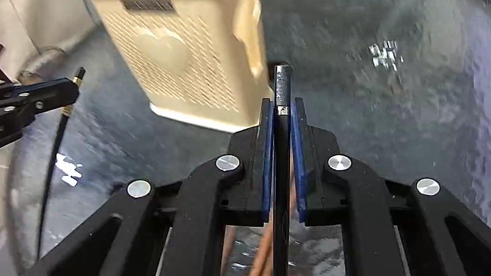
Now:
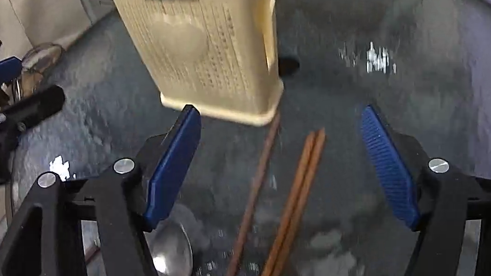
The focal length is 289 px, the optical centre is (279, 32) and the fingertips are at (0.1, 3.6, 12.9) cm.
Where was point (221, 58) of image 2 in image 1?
[204, 69]
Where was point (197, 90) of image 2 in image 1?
[184, 99]
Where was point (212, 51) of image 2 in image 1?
[194, 62]
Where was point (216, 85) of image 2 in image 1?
[201, 95]
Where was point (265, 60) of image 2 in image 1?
[249, 70]
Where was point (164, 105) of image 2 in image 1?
[154, 113]
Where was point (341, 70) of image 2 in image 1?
[339, 75]
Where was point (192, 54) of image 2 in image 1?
[176, 65]
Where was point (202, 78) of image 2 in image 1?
[187, 88]
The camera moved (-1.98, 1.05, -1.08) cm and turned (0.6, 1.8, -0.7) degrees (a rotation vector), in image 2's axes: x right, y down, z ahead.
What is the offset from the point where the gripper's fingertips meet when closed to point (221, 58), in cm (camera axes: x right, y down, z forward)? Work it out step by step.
Same point in image 1: (204, 69)
Lens distortion: too large to triangulate
Estimated depth ≈ 23.5 cm
Right of the camera = (x - centre x) * depth / focal length = (221 - 279) * 23.5 / 289 = -4.7 cm
Down from the camera = (y - centre y) * depth / focal length = (58 - 32) * 23.5 / 289 = 2.1 cm
Offset = (right, down, depth) - fingertips = (-4.7, 2.1, 23.5) - (0.1, 3.6, 12.9) = (-4.8, -1.5, 10.6) cm
Would closing now pinch that exact spot? no
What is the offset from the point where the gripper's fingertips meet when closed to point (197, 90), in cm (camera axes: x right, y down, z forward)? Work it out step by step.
Same point in image 1: (184, 99)
Lens distortion: too large to triangulate
Estimated depth ≈ 27.4 cm
Right of the camera ≈ -8.1 cm
Down from the camera ≈ 5.7 cm
Offset = (right, down, depth) - fingertips = (-8.1, 5.7, 27.4) - (0.1, 3.6, 12.9) = (-8.2, 2.1, 14.5) cm
Would closing now pinch that exact spot? no
